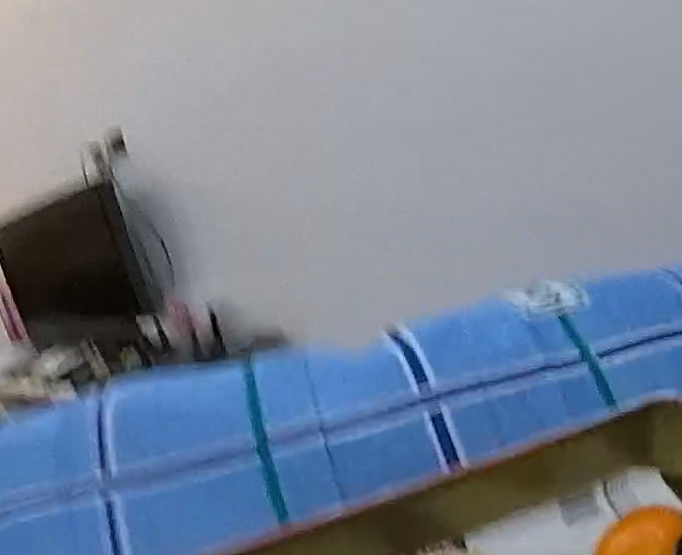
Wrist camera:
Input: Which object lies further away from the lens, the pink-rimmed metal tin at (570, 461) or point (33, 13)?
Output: point (33, 13)
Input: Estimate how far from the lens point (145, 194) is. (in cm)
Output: 171.8 cm
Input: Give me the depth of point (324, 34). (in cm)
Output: 126.4 cm
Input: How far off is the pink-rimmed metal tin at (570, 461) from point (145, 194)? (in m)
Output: 1.674 m
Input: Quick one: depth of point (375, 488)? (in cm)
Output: 24.0 cm
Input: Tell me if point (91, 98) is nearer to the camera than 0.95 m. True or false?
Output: false
